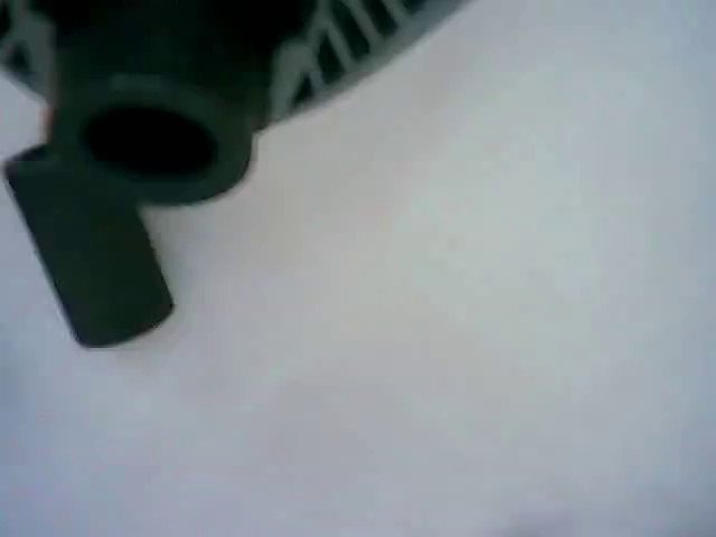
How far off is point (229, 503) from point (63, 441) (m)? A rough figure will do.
Around 0.07 m.
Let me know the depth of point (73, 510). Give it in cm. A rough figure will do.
Around 18 cm.
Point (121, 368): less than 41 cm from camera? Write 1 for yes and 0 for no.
1
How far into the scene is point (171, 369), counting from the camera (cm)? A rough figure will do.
Around 21 cm.
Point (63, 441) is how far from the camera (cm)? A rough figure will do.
Around 19 cm.
